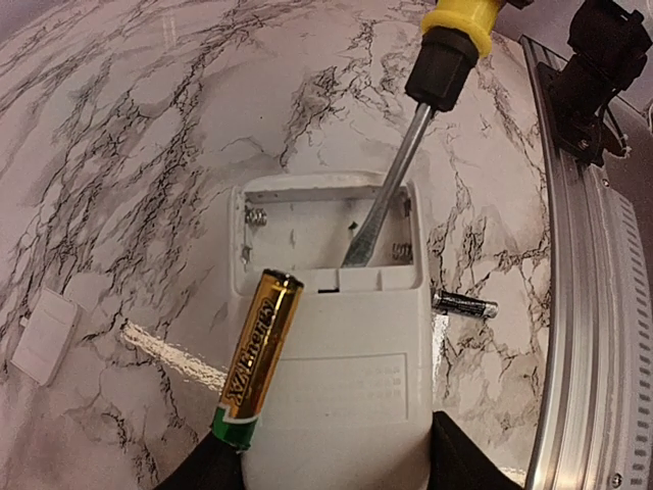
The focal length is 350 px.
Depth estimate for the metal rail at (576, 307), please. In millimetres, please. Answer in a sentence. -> The estimated depth of the metal rail at (576, 307) from the camera is 200mm.
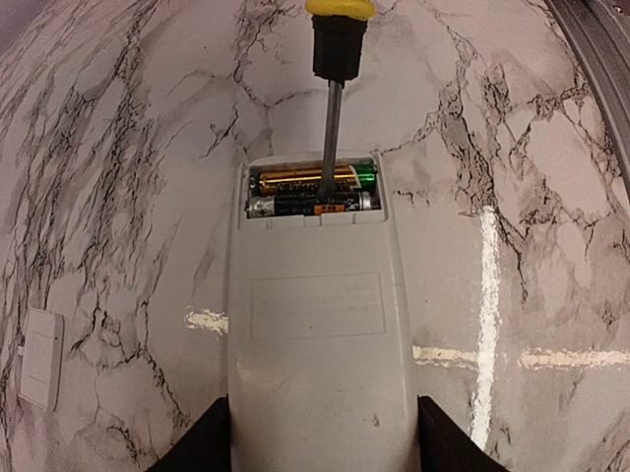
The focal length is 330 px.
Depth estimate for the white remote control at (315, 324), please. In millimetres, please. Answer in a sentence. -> The estimated depth of the white remote control at (315, 324) from the camera is 91mm.
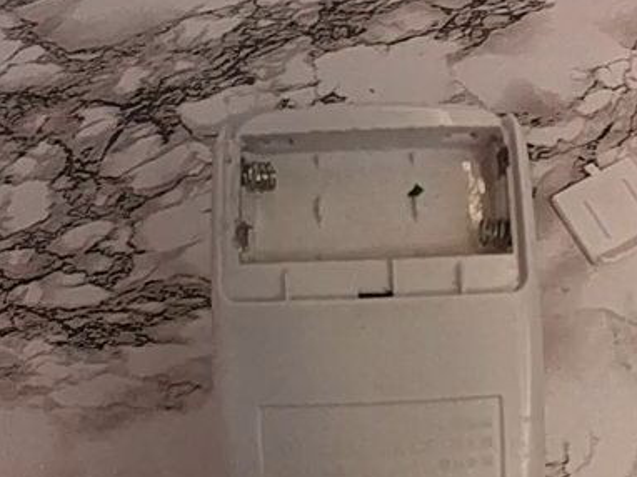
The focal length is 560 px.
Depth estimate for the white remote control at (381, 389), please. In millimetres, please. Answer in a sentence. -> The estimated depth of the white remote control at (381, 389) from the camera is 84mm.
